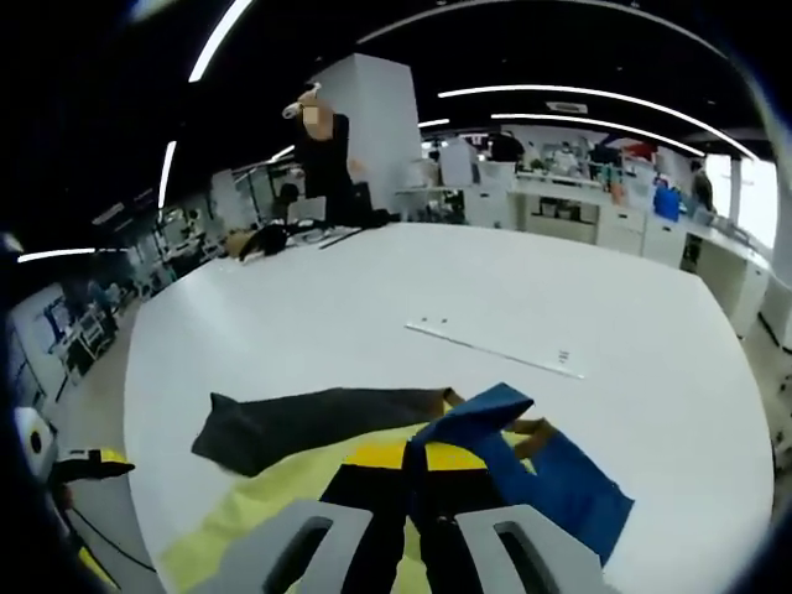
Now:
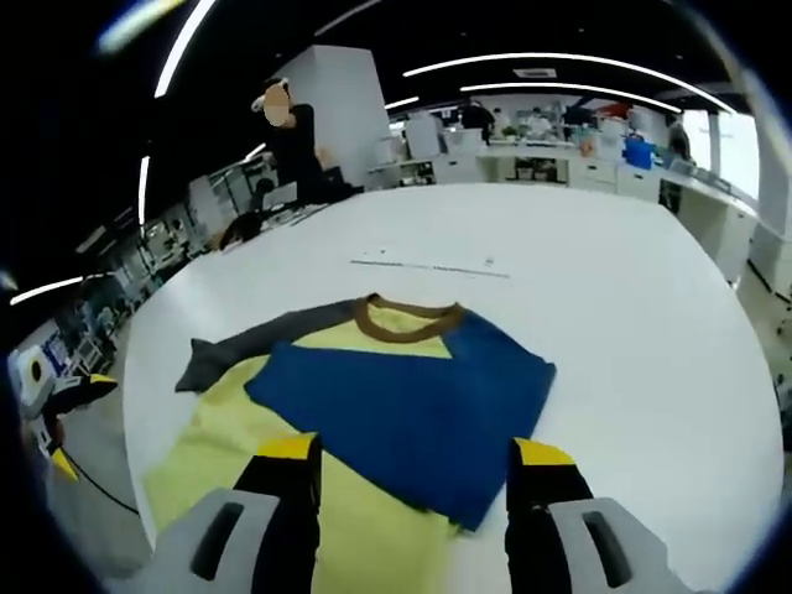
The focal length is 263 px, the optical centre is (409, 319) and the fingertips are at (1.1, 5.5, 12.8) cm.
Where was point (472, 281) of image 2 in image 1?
[543, 379]
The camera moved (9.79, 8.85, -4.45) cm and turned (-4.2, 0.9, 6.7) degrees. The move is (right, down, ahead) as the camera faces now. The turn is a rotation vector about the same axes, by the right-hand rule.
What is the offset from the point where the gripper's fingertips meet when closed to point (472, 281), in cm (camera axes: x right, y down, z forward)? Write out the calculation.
Match in image 1: (543, 379)
Lens distortion: too large to triangulate
Estimated depth ≈ 34.7 cm
Right of the camera ≈ 8.5 cm
Down from the camera ≈ -5.2 cm
Offset = (right, down, depth) − fingertips = (8.5, -5.2, 34.7) − (1.1, 5.5, 12.8) = (7.4, -10.7, 21.9) cm
Between the fingers? no
